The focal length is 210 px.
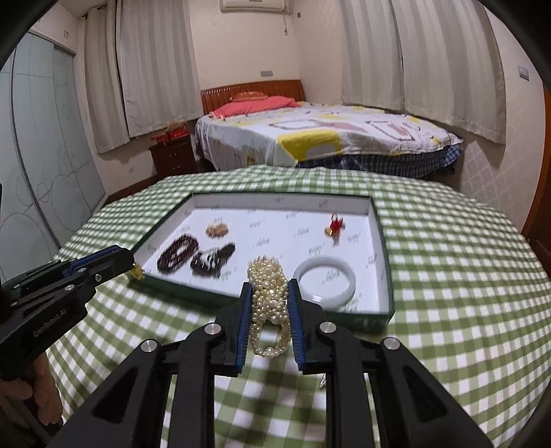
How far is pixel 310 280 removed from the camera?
0.734 ft

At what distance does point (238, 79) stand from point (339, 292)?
2.740 m

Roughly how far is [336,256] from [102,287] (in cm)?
34.6

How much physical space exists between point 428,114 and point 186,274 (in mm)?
1735

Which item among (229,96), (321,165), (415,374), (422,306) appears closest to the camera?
(415,374)

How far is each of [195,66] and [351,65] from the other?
1628mm

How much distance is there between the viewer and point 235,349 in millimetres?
67

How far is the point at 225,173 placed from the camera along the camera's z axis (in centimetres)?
53.3

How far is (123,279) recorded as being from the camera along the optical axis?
25.9 centimetres

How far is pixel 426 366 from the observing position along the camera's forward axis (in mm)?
119

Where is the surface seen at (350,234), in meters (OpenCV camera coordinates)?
(0.113, -0.002, 0.275)

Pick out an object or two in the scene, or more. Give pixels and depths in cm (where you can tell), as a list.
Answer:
- dark red bead bracelet (177, 253)
- bundled pearl necklace (269, 306)
- white bangle (325, 279)
- shallow white tray (377, 227): 24.2 cm
- small metal clasp (322, 383)

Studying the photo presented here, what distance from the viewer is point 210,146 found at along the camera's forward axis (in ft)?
5.092

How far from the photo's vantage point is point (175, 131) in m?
1.854

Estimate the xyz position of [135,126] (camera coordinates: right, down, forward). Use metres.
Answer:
(-1.437, -1.185, 1.718)

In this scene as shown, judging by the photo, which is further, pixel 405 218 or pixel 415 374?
pixel 405 218

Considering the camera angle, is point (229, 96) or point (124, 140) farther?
point (229, 96)

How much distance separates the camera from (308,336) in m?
0.072
